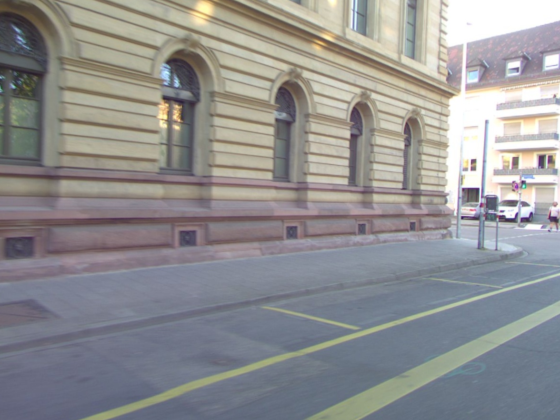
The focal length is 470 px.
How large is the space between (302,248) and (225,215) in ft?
9.17

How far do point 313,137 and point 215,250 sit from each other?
15.1 feet

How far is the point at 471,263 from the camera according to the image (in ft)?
43.0

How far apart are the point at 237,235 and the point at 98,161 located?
12.1 ft

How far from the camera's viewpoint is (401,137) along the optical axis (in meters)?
16.8

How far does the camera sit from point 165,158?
32.9 feet

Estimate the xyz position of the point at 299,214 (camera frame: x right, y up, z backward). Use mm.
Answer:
(482, -97, -12428)

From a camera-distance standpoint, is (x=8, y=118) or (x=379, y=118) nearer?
(x=8, y=118)

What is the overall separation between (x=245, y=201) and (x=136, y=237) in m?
3.09

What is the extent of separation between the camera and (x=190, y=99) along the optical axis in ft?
33.8

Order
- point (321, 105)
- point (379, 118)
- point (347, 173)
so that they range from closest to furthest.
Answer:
point (321, 105) < point (347, 173) < point (379, 118)

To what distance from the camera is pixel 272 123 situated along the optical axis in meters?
11.7

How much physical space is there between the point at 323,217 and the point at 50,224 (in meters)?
7.66

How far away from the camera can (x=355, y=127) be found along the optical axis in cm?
1533

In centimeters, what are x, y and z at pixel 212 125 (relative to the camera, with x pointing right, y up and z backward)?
(-149, 178, -1029)

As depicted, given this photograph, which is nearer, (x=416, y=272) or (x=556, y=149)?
(x=416, y=272)

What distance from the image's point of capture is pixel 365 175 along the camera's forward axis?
15.7 m

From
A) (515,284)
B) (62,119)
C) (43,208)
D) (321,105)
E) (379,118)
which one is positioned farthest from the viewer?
(379,118)

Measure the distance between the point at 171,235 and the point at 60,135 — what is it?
2.81 meters

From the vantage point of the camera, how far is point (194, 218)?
32.3 ft

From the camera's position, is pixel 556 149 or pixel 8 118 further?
pixel 556 149

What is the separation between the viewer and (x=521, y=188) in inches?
1376

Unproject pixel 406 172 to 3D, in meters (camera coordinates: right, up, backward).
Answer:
(4.62, 1.36, -18.21)
